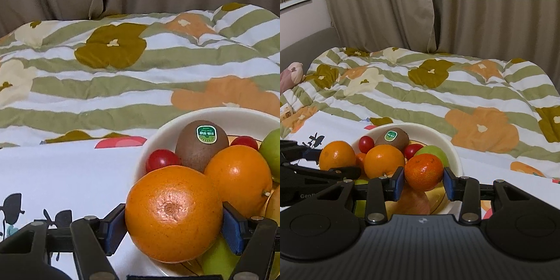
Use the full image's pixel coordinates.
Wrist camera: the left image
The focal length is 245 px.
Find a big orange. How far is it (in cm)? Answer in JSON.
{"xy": [173, 214], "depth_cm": 11.8}
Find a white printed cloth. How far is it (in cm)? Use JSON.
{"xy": [47, 184], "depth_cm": 22.9}
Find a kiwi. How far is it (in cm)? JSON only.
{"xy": [201, 143], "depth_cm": 21.0}
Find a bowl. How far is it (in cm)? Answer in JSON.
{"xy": [158, 135], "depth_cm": 22.8}
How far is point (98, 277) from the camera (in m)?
0.061
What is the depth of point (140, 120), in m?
0.546
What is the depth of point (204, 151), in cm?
20.7
